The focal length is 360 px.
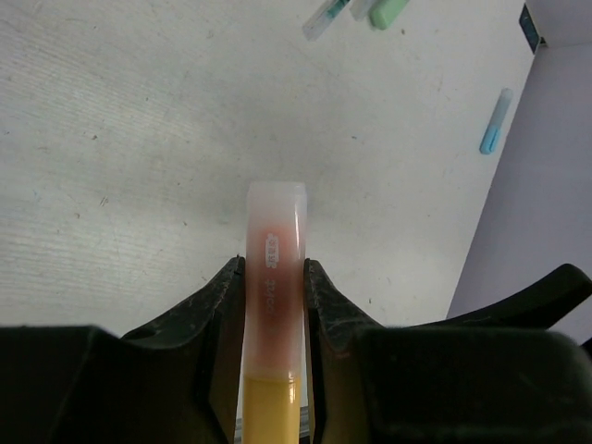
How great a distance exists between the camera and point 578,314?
603mm

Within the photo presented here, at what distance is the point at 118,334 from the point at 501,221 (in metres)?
0.697

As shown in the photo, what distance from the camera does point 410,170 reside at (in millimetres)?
501

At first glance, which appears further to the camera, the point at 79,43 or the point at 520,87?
the point at 520,87

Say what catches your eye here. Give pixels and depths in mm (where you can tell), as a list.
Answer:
- pale green pen [384,11]
- orange pen [273,240]: 139 mm

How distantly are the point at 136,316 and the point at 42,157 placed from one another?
0.461 feet

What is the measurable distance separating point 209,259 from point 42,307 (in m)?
0.131

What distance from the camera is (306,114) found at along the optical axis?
1.185 ft

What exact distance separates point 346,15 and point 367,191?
0.196 m

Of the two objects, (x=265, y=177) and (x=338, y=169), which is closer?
(x=265, y=177)

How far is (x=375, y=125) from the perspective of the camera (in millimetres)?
430

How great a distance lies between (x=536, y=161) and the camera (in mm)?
685

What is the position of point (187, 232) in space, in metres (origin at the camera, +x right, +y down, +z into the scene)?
(-0.087, 0.006, 0.309)

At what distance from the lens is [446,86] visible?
1.662ft

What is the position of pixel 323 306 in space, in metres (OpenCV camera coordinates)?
(0.009, 0.020, 0.092)

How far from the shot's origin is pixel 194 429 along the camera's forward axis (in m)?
0.073

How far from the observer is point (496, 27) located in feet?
1.825

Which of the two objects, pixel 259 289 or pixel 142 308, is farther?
pixel 142 308
